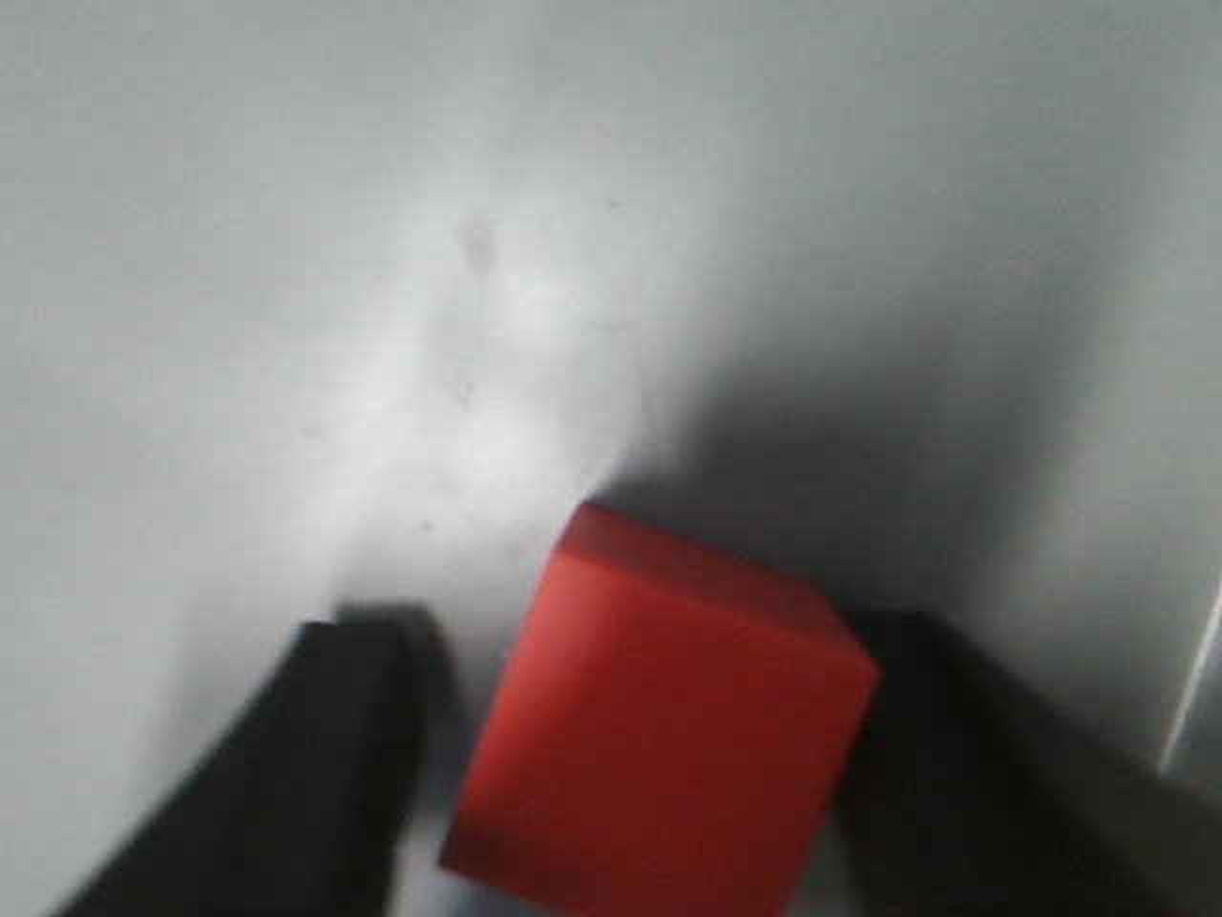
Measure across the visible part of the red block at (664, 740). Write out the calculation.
True size ≈ 3.3 cm
Edges: (502, 678), (828, 804)
Size in the image = √((828 − 502)² + (804 − 678)²) = 350 px
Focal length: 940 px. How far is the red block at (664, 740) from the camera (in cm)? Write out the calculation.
Depth = focal length × true size / size in the image = 940 × 3.3 / 350 = 8.9 cm
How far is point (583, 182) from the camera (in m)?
0.123
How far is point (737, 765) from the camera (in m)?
0.090
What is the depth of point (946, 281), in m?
0.121
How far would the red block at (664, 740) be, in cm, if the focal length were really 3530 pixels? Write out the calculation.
Depth = focal length × true size / size in the image = 3530 × 3.3 / 350 = 33.3 cm
